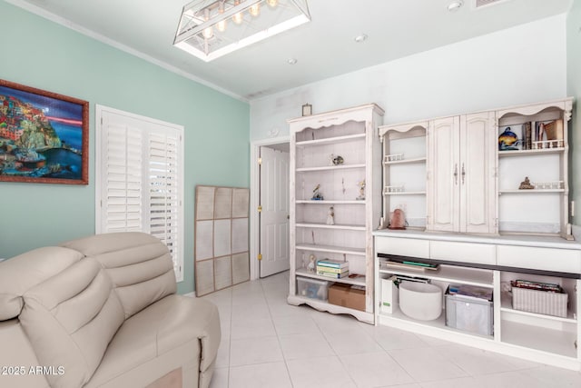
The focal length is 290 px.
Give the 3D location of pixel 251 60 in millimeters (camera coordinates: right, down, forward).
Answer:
(-434, -1502, 3258)

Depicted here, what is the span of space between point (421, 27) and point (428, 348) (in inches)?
111

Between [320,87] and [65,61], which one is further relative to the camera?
[320,87]

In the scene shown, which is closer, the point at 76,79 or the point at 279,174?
the point at 76,79

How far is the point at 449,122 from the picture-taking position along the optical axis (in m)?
2.69

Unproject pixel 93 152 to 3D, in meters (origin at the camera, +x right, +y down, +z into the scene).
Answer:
(-1.85, -0.39, 2.72)

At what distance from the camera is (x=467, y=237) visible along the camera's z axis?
2.43 meters

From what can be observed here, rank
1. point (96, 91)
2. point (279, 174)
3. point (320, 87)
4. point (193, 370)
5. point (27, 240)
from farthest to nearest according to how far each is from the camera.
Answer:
point (279, 174)
point (320, 87)
point (96, 91)
point (27, 240)
point (193, 370)

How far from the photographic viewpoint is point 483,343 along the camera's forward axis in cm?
235

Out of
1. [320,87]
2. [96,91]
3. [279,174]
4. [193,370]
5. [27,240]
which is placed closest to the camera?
[193,370]

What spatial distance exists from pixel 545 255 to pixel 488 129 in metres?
1.10

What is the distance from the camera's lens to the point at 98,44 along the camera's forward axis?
275cm

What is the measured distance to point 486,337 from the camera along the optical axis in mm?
2348

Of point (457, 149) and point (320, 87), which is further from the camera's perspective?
point (320, 87)

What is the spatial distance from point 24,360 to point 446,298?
285cm

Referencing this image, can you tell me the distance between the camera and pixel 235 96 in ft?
14.0

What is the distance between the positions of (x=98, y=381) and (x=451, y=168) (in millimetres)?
2938

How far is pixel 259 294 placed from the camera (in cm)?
377

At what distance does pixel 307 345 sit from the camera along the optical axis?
2445mm

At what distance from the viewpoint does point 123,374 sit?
135 centimetres

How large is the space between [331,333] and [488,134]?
7.44ft

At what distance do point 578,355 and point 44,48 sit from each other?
15.5 ft

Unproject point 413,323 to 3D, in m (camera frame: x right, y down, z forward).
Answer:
(1.14, 1.19, 2.68)
